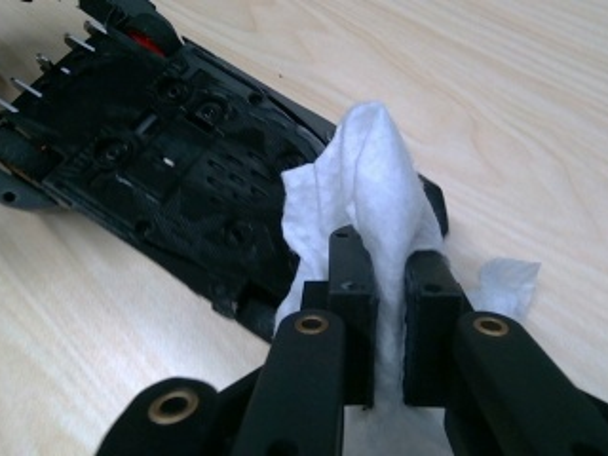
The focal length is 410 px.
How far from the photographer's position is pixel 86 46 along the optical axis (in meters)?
0.140

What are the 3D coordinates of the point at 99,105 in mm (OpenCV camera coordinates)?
(-63, -38, 132)

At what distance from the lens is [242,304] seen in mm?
100

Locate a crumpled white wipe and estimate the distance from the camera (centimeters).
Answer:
[371, 171], 8.3 centimeters

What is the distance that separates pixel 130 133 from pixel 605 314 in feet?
0.509

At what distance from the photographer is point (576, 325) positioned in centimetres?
11.9

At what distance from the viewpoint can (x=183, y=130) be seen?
0.428 feet

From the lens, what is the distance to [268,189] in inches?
4.95

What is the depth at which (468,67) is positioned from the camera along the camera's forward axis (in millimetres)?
179

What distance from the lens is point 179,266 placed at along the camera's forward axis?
118 mm

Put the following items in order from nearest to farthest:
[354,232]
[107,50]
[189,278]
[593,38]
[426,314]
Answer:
[426,314] < [354,232] < [189,278] < [107,50] < [593,38]

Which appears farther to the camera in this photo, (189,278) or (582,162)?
(582,162)

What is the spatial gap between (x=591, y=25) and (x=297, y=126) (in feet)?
0.516

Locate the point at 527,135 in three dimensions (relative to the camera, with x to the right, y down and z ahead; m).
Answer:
(0.088, -0.036, 0.156)

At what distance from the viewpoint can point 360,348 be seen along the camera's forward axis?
75 mm

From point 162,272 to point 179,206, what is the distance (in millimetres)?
39

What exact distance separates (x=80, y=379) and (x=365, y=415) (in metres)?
0.100

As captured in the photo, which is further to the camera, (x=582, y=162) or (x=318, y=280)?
(x=582, y=162)
